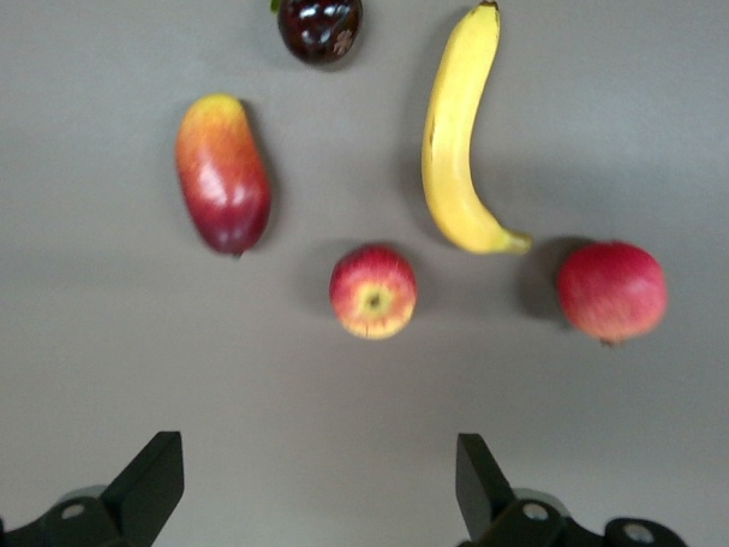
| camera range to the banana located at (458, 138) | 13.6 inches. |
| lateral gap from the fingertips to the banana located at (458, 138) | 3.6 inches right. |
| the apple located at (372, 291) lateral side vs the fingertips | Right. |
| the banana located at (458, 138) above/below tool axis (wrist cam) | 6.0 inches up. |
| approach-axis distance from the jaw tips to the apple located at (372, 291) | 7.6 inches. |
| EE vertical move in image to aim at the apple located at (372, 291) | Up. |
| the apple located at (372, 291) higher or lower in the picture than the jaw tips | Higher. |
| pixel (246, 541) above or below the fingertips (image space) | Below. |
